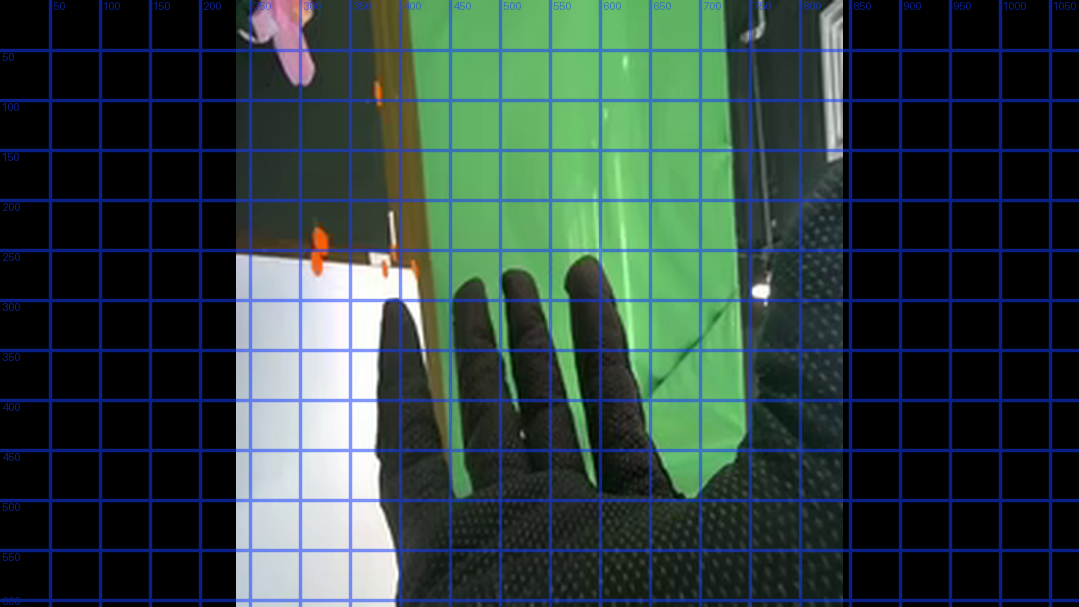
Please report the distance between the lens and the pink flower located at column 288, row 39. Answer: 0.248 m.
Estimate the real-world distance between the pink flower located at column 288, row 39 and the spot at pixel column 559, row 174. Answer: 1.118 m.
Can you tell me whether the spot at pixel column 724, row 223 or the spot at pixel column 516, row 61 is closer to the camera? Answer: The spot at pixel column 516, row 61.
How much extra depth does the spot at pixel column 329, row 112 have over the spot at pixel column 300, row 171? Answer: 0.048 m.
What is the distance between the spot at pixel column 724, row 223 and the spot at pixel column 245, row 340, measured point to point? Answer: 1.800 m.
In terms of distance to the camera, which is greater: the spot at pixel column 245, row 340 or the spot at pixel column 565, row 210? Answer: The spot at pixel column 565, row 210.
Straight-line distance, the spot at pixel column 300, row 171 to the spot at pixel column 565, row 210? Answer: 1.135 m.
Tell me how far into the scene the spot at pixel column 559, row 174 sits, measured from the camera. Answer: 1.313 m.
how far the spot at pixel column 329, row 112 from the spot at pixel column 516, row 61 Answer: 1.019 m.
